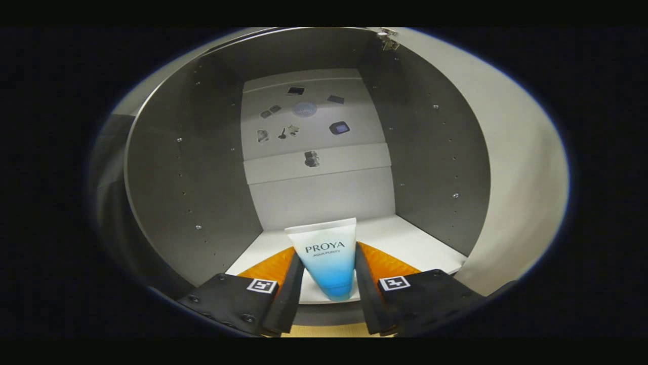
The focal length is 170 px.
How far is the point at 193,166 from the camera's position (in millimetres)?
210

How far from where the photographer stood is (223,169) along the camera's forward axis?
1.022ft

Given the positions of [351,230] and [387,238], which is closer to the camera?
[351,230]

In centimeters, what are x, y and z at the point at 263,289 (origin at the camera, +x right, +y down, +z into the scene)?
(-3.1, 5.6, 6.2)

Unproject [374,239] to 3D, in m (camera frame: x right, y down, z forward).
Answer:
(0.099, 0.122, 0.326)

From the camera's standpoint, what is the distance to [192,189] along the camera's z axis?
0.670 feet

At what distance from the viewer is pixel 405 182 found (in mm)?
363

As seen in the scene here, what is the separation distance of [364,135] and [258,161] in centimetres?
30.9

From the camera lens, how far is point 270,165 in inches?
17.25

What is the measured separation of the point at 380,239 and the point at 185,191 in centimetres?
37.9

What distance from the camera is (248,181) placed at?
0.436 meters

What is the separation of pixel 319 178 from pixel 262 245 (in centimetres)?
25.2

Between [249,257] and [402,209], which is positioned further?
[402,209]

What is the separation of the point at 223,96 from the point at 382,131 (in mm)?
455

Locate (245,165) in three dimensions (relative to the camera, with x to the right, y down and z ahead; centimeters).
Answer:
(-23.2, -7.8, 42.7)

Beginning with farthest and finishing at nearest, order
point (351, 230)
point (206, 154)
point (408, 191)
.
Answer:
point (408, 191) → point (206, 154) → point (351, 230)

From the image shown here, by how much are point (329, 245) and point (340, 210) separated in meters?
0.362

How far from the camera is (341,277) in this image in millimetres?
120

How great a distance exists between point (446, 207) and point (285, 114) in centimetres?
46.5

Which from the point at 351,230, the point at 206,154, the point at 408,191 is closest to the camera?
the point at 351,230

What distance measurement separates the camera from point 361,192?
0.465 m

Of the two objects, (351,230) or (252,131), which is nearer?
(351,230)

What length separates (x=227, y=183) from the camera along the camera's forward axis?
0.323 m
